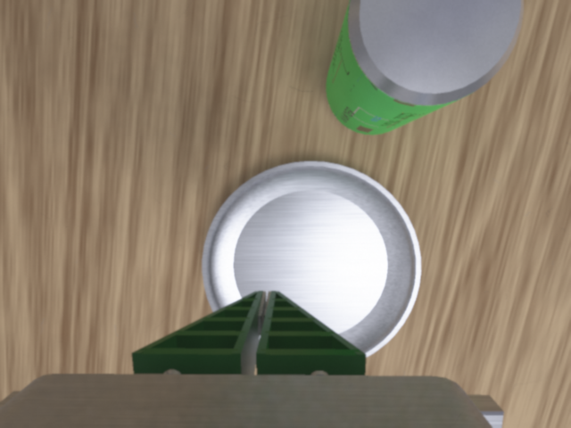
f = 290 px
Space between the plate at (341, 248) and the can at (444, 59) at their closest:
2.9 cm
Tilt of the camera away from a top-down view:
8 degrees
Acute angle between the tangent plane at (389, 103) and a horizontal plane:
90 degrees
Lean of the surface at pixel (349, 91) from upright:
0 degrees
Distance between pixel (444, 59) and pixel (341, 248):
15.6 cm
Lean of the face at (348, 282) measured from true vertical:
90 degrees
